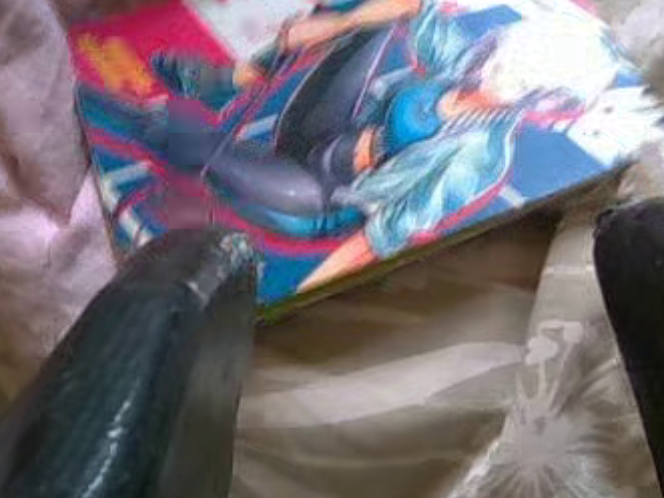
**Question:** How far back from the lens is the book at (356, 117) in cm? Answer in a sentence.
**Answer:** Looking through the camera, the book at (356, 117) is about 32.5 centimetres away.

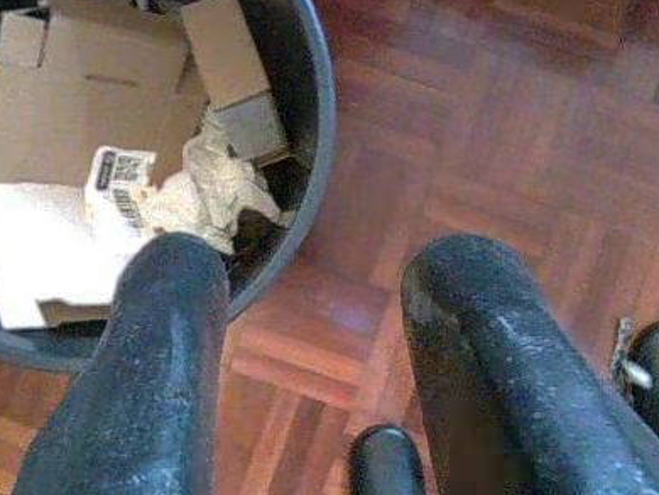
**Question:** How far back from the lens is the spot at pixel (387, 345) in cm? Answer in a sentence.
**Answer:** Looking through the camera, the spot at pixel (387, 345) is about 68.6 centimetres away.

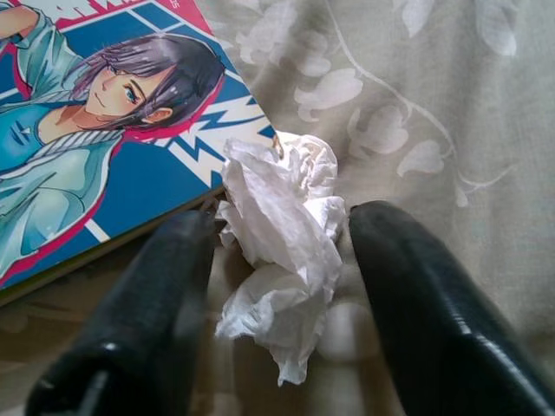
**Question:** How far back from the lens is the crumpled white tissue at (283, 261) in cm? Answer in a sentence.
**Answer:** Looking through the camera, the crumpled white tissue at (283, 261) is about 9.1 centimetres away.

